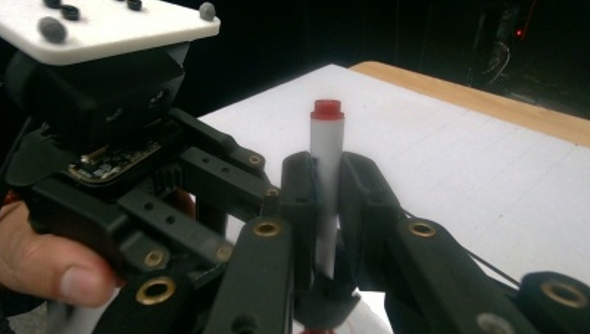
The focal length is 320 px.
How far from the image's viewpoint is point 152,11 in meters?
0.116

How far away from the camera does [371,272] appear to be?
75 mm

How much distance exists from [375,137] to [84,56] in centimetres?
34.0

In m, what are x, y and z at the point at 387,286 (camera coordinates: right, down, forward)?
(0.021, 0.028, 0.073)

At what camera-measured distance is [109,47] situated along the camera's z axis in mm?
94

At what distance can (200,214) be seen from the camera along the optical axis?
0.160 meters

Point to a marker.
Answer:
(327, 171)

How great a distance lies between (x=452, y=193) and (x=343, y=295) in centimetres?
24.4

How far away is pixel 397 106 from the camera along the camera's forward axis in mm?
443

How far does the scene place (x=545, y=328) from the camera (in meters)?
0.049

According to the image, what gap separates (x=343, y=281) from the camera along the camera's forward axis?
0.096m

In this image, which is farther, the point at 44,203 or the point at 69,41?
the point at 44,203

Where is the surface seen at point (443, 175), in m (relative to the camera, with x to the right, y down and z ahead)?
(0.151, 0.009, 0.321)

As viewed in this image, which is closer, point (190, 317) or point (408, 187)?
point (190, 317)

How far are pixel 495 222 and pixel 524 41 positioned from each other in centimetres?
181.7

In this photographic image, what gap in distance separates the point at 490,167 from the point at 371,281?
0.308 m

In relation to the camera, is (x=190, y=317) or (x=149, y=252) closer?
(x=190, y=317)

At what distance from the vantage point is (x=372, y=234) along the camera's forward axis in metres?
0.072
